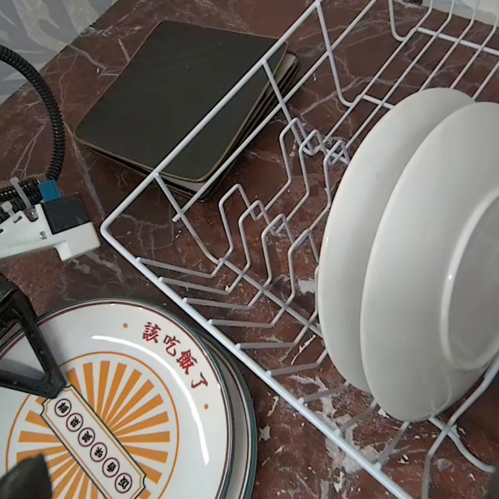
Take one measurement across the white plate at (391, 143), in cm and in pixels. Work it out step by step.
Actual size ≈ 15.8 cm
Opposite edges: (329, 354), (424, 90)
Apparent size = √((424 - 329)² + (354 - 90)²) = 281 px
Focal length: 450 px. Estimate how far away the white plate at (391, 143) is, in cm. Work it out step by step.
Depth = focal length · actual size / apparent size = 450 · 15.8 / 281 = 25.3 cm
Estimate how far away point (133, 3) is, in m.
0.718
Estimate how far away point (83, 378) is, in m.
0.367
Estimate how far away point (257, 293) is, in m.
0.409
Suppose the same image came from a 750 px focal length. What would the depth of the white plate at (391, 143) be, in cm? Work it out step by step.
Depth = focal length · actual size / apparent size = 750 · 15.8 / 281 = 42.2 cm
